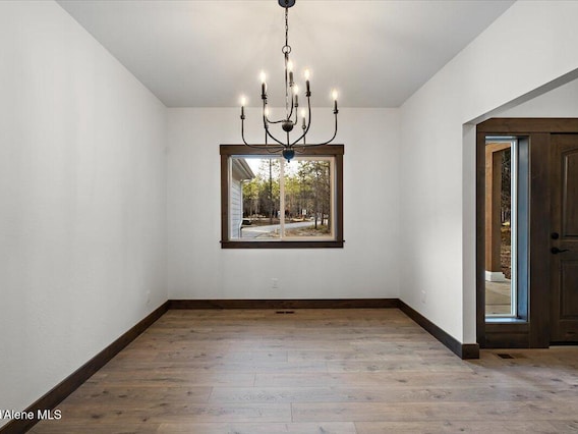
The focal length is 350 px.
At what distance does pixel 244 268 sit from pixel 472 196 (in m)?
2.92

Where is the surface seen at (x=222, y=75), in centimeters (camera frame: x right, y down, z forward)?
(-70, -148, 363)

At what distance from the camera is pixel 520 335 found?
11.1ft

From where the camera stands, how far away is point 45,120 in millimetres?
2236

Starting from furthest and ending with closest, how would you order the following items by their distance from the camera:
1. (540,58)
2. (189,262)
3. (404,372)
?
(189,262), (404,372), (540,58)

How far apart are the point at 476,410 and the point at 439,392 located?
27 cm

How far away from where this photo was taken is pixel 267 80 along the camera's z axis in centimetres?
376

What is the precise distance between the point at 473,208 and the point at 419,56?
1.49 meters

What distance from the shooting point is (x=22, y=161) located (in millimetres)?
2033

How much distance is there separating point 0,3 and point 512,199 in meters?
4.26

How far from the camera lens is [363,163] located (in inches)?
190

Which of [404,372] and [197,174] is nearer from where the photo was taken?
[404,372]

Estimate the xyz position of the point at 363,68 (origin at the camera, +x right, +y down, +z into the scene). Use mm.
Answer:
(753, -1495, 3511)

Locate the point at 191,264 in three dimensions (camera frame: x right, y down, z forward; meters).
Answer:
(-1.34, 0.65, 4.73)

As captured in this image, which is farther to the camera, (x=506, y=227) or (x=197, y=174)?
(x=197, y=174)

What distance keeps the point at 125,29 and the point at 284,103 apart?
217 cm

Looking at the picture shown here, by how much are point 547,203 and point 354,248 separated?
2.21 m

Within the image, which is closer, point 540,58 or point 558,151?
point 540,58

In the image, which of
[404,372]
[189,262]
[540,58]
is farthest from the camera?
[189,262]

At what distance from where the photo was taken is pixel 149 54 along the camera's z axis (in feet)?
10.3

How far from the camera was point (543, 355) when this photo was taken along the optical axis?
325 centimetres

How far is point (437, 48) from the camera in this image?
309 centimetres

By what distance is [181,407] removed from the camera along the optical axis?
2.33 metres
